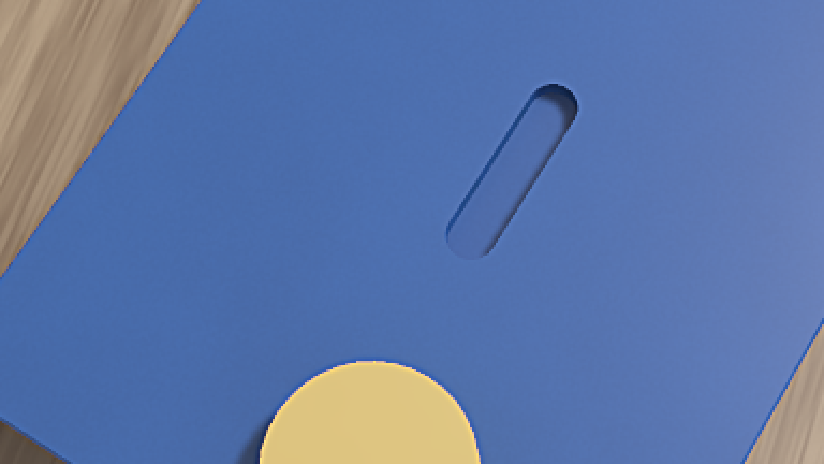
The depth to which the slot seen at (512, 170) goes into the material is 0.004 m.
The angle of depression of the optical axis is 73 degrees.
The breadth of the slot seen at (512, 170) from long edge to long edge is 0.009 m.
